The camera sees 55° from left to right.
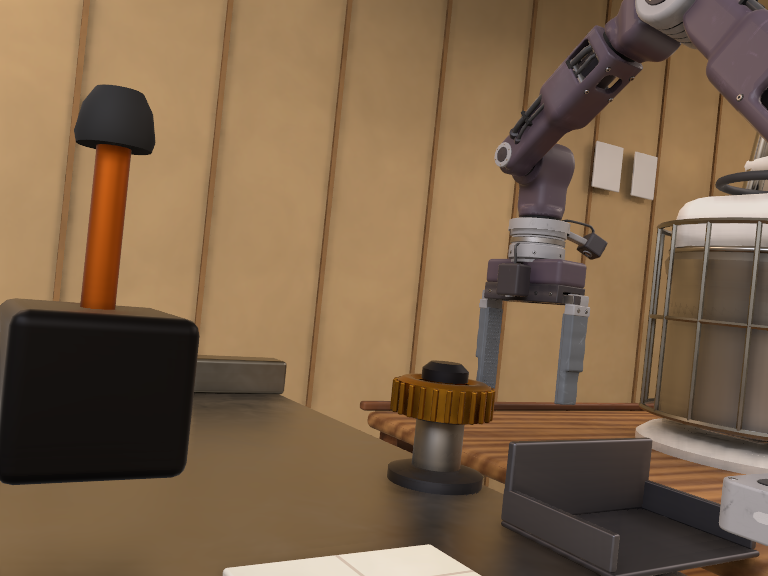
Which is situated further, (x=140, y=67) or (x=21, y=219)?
(x=140, y=67)

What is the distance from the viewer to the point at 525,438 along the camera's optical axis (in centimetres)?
120.3

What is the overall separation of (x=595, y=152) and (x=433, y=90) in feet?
2.765

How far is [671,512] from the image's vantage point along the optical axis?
76.4 centimetres

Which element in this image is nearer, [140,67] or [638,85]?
[140,67]

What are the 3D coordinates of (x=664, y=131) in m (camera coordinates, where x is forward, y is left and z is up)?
(3.470, -1.323, 0.738)

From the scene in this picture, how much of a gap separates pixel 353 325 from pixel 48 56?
1286mm

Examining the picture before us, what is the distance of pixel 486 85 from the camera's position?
2907mm

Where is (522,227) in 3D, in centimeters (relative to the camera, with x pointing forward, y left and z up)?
(82.5, -15.5, 6.8)

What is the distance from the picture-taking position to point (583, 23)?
3.161m

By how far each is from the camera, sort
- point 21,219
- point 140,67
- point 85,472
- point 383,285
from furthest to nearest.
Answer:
point 383,285 > point 140,67 > point 21,219 > point 85,472

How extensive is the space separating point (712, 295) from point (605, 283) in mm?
2187

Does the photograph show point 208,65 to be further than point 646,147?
No

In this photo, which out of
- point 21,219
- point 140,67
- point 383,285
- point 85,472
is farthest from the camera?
point 383,285

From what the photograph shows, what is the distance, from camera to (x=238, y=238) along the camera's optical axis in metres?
2.409

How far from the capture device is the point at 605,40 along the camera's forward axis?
2.312ft

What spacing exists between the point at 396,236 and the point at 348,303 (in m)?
0.315

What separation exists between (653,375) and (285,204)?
80.64 inches

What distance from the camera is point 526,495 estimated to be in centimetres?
68.3

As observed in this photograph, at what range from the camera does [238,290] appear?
2.419 metres

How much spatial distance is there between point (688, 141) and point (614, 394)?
4.206 ft

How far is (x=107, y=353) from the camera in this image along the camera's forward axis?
0.513 meters

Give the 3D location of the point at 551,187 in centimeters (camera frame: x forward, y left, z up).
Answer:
(83.0, -18.9, 11.3)
